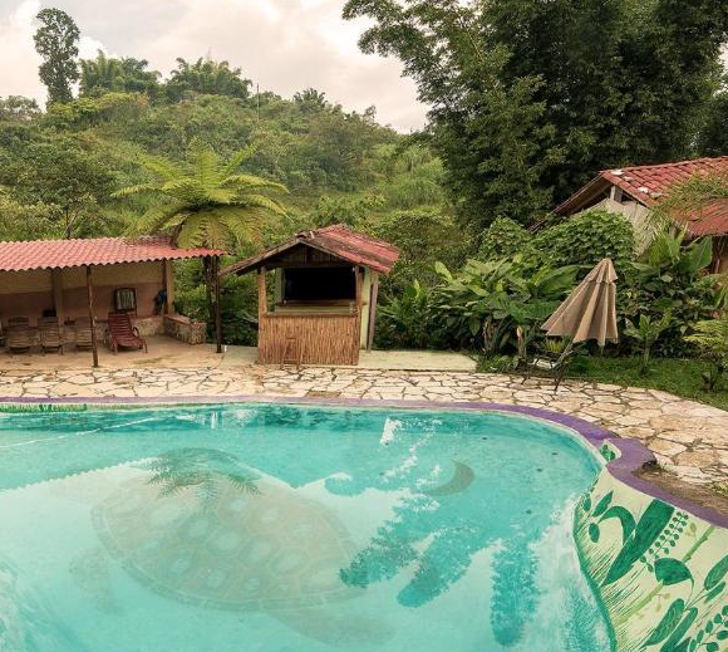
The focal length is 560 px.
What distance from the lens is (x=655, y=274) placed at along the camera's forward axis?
1253 centimetres

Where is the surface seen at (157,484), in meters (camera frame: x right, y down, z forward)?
(-3.19, 2.41, 8.18)

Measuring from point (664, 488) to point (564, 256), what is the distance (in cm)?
795

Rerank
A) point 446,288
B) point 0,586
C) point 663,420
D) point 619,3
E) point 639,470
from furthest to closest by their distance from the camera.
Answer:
point 619,3, point 446,288, point 663,420, point 639,470, point 0,586

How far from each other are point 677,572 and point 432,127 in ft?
52.0

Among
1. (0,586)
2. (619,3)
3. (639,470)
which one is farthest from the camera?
(619,3)

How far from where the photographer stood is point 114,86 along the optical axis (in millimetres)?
45987

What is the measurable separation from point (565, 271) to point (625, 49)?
9085mm

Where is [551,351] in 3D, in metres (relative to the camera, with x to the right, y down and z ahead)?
(3.92, 0.53, 12.39)

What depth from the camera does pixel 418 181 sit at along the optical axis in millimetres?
37186

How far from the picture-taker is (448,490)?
8327mm

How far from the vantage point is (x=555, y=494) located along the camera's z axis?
7.97 metres

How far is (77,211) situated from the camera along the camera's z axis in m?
22.0

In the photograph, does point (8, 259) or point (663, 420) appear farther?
point (8, 259)

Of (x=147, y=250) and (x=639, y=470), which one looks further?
(x=147, y=250)

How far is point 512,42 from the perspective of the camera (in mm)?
17087

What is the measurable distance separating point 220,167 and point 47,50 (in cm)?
4229

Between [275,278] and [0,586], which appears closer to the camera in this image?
[0,586]

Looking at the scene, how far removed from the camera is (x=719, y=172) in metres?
7.13

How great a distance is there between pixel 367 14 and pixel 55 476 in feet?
48.8

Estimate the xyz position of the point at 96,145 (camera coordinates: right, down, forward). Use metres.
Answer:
(-14.46, -9.70, 28.43)

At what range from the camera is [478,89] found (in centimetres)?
1707

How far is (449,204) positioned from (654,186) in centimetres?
1046
